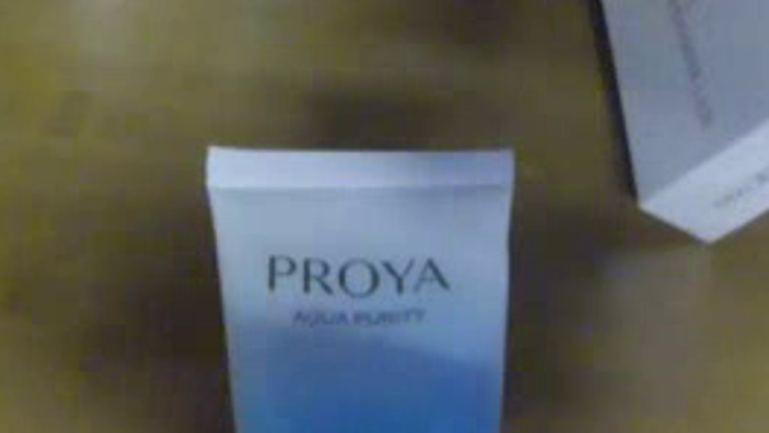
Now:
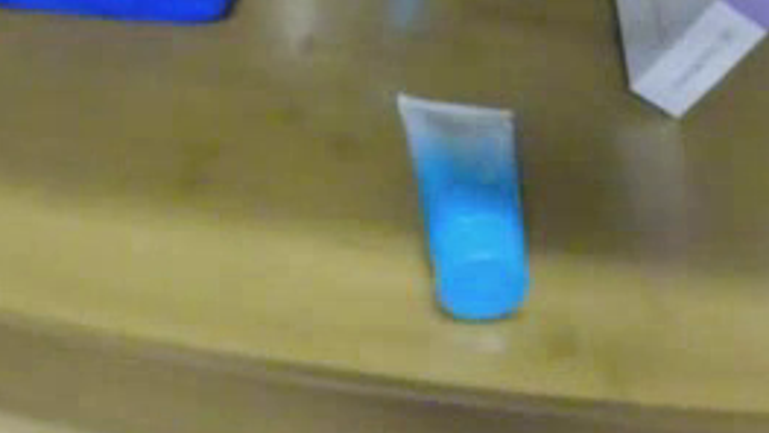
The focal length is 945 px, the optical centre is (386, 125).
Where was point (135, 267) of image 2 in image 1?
out of view
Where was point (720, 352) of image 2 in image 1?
out of view
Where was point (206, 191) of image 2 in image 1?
out of view
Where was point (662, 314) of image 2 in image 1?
out of view
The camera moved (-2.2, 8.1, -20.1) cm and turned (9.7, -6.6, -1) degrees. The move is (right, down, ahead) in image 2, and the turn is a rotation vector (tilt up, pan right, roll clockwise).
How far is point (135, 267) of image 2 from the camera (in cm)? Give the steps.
Same point in image 1: out of view, so can't triangulate
Depth by eye: about 32.1 cm
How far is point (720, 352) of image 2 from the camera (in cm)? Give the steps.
Same point in image 1: out of view, so can't triangulate
Depth by eye: about 30.9 cm
